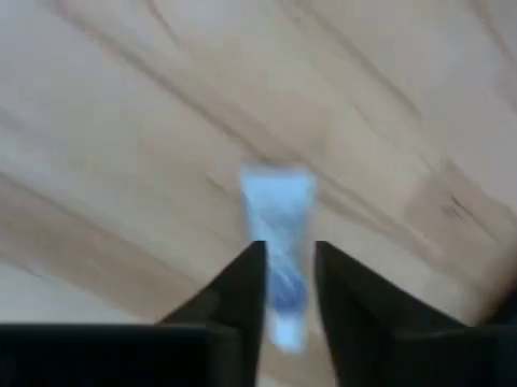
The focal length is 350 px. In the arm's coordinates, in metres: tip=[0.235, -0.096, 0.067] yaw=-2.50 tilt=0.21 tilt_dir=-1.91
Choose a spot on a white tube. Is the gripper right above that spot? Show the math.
White tube: pixel (279, 230)
Spot straight below the gripper: (252, 194)
Gap right in the image ≈ 0.015 m
Gap up in the image ≈ -0.021 m
Image right, in the arm's axes = (cos(yaw), sin(yaw)) = (cos(-2.50), sin(-2.50)) = (-0.801, -0.598)
Image up, in the arm's axes = (-sin(yaw), cos(yaw)) = (0.598, -0.801)
Move = gap right × image right + gap up × image up = 0.015 × (-0.801, -0.598) + (-0.021) × (0.598, -0.801) = (-0.025, 0.008) m
New position = tip + move = (0.235, -0.096) + (-0.025, 0.008) = (0.210, -0.088) m
Length of the move = √((-0.025)² + 0.008²) = 0.026 m
Lined up (within 0.02 m)? 0.026 ≥ 0.02, so no
